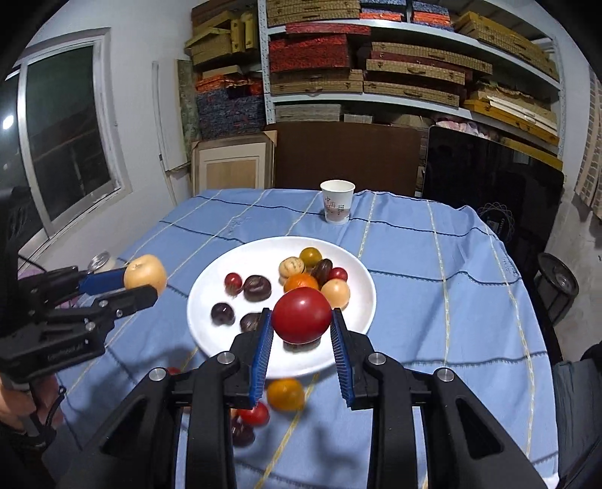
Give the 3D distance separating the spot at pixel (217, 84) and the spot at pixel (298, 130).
0.748 m
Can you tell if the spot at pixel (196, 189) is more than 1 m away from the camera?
Yes
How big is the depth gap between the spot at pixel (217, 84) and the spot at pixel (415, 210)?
0.673 m
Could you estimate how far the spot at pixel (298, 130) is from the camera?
1.194 m
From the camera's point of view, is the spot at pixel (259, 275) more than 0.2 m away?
Yes
